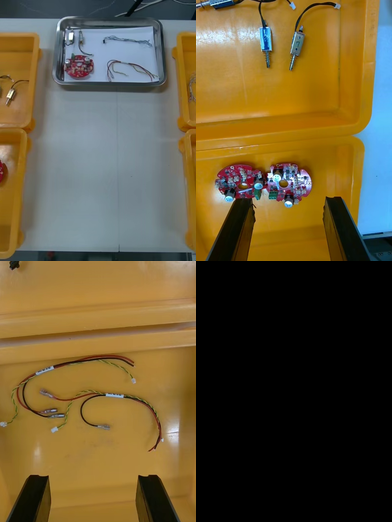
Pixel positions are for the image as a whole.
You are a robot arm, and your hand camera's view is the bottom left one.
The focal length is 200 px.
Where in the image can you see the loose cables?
[114,395]

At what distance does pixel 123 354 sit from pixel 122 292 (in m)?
0.07

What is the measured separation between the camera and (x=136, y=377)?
24.8 cm

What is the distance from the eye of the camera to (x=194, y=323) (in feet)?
0.55

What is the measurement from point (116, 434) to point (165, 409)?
2.96 inches

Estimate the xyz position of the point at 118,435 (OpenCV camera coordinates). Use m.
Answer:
(0.029, 0.062, 0.281)

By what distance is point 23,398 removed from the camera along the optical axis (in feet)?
0.81

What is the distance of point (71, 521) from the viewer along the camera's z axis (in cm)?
31.9

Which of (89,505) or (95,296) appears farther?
(89,505)

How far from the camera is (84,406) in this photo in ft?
0.85

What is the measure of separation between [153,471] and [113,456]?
7.1 cm

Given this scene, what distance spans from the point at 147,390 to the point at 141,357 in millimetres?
45

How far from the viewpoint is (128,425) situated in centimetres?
27.5

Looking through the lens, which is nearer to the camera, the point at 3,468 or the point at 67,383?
the point at 67,383

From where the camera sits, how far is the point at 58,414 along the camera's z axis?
10.13 inches

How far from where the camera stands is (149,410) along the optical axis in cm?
26.8

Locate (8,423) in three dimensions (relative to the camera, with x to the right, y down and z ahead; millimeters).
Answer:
(-121, 43, 262)

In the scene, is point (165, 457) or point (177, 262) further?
point (165, 457)
